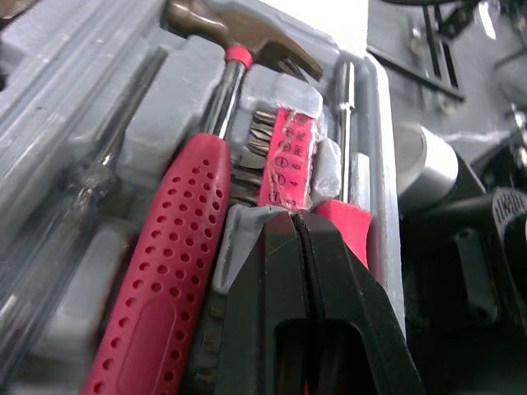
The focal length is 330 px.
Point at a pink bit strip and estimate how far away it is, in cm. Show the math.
Position in the image: (288, 160)
Endpoints: (267, 155), (311, 163)
Size in pixels = √((311 - 267)² + (163 - 155)²) = 45 px
Actual size ≈ 1.7 cm
Distance = focal length · actual size / size in pixels = 330 · 1.7 / 45 = 12.5 cm
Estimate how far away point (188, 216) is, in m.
0.092
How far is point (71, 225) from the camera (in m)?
0.088
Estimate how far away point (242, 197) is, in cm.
11.3
